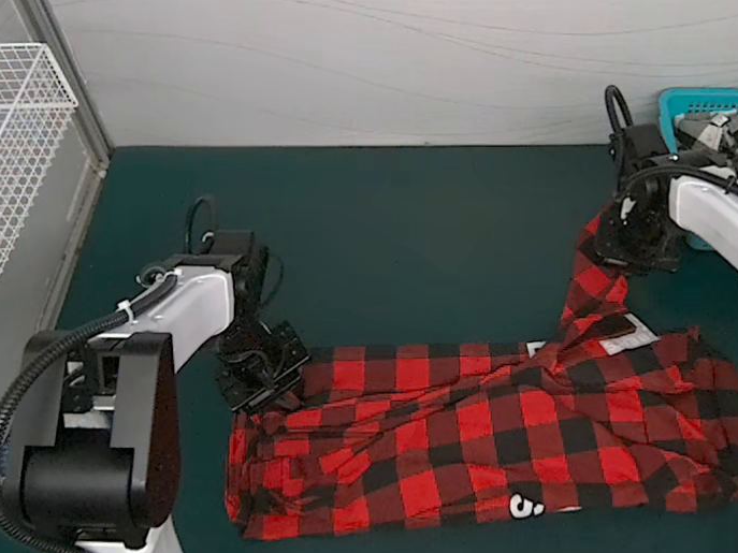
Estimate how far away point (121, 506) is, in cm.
49.2
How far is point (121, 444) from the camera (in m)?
0.501
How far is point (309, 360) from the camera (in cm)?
85.4
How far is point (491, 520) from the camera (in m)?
0.865
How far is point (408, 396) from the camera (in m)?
0.935
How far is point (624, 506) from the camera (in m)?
0.859
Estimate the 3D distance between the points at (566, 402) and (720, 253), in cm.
29.9
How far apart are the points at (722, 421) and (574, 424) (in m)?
0.181
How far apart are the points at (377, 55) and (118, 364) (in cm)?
70.0
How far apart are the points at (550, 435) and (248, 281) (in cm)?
39.4
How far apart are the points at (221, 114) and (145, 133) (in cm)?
13.0
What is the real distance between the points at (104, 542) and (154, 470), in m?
0.074
